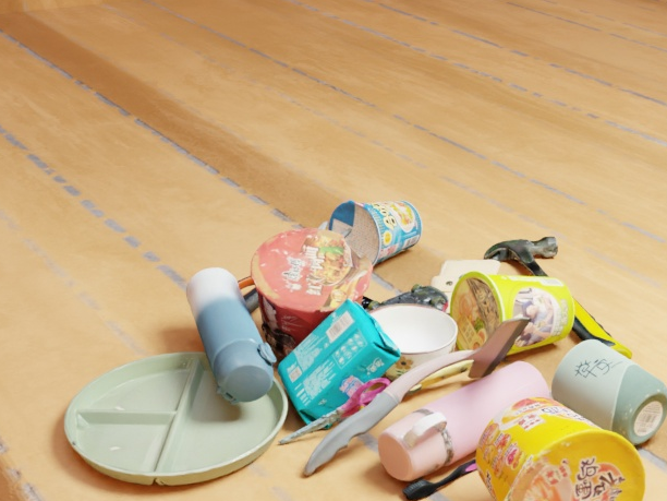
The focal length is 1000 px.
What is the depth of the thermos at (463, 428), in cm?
103.2
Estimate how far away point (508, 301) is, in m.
1.153
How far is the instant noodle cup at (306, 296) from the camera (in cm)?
117.4
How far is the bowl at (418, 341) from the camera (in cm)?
116.1
